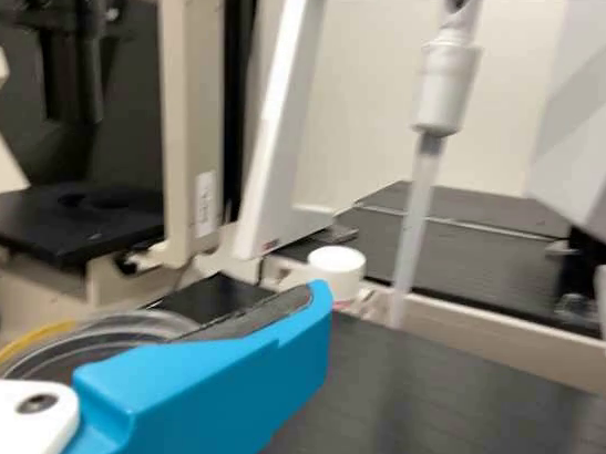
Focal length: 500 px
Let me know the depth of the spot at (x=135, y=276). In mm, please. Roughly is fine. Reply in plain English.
The picture puts the spot at (x=135, y=276) at a depth of 497 mm.
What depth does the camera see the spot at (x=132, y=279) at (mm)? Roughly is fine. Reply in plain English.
The spot at (x=132, y=279) lies at roughly 495 mm from the camera.
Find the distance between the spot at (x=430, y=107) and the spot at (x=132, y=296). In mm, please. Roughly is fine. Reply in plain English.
Between the spot at (x=430, y=107) and the spot at (x=132, y=296), the distance is 334 mm.
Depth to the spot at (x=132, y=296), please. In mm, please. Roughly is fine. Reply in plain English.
In this image, the depth of the spot at (x=132, y=296) is roughly 499 mm.
